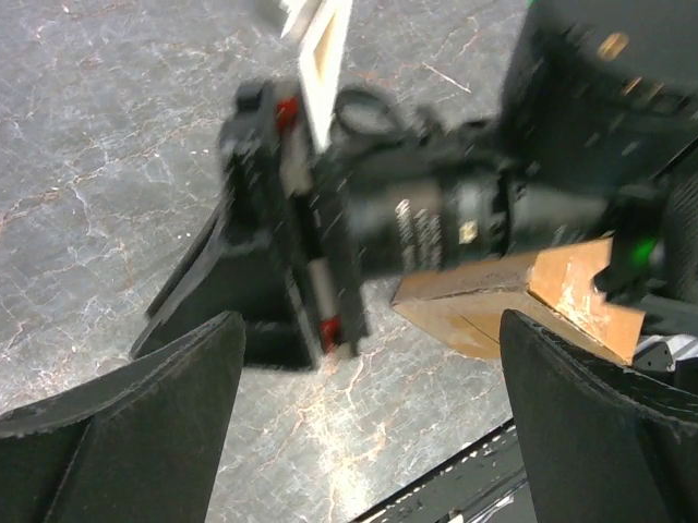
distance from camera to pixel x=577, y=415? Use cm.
It's roughly 8.9 centimeters from the lens.
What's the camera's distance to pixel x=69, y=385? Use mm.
Depth: 361 millimeters.
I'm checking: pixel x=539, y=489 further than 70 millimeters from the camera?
yes
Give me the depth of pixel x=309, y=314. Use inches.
I'd say 6.6 inches.
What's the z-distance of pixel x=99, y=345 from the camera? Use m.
Approximately 0.373 meters.
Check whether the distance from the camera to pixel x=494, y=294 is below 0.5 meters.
yes
